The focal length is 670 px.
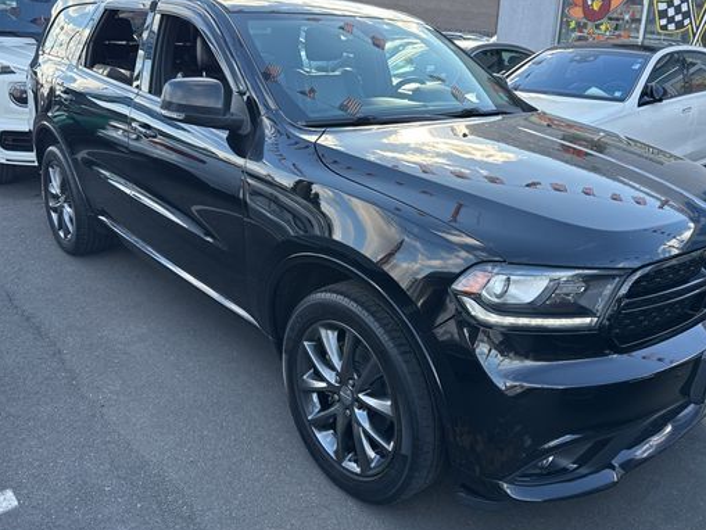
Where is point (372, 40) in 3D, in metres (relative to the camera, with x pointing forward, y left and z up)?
(3.43, -0.10, 1.17)

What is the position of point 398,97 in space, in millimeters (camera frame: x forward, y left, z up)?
(3191, -222, 809)

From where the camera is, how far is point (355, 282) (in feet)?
7.87

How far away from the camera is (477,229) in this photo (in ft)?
6.75

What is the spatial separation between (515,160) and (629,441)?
3.61ft

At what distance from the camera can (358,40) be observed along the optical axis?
11.1 ft

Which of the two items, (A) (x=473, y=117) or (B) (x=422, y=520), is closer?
(B) (x=422, y=520)

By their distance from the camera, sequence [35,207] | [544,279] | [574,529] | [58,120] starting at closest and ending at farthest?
[544,279], [574,529], [58,120], [35,207]

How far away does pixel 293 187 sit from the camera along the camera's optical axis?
8.37 feet

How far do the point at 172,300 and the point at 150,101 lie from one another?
133cm

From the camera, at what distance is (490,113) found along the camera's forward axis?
3346mm

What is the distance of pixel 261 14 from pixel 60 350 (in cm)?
206

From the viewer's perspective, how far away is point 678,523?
2494 mm

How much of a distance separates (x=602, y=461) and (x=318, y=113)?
173 cm

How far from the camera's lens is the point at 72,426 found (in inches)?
118

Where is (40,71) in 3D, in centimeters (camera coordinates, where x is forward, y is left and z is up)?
(482, 225, 139)

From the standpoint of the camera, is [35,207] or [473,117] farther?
[35,207]

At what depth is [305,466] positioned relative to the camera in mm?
2789

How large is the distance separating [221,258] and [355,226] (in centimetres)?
101

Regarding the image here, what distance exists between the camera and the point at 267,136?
2728 mm

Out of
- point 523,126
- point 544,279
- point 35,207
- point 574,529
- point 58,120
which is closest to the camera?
point 544,279

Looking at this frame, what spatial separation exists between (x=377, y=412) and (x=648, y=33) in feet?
34.1
